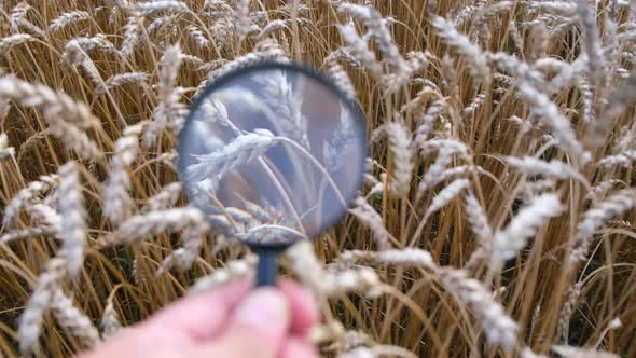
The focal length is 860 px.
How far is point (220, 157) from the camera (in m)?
0.453
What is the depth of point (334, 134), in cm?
44.3
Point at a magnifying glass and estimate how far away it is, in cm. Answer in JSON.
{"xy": [273, 157], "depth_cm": 45.8}
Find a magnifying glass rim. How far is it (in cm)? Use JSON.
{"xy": [278, 67], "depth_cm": 40.4}
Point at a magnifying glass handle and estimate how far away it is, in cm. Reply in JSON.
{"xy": [266, 267], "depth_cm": 34.1}
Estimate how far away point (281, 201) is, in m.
0.446
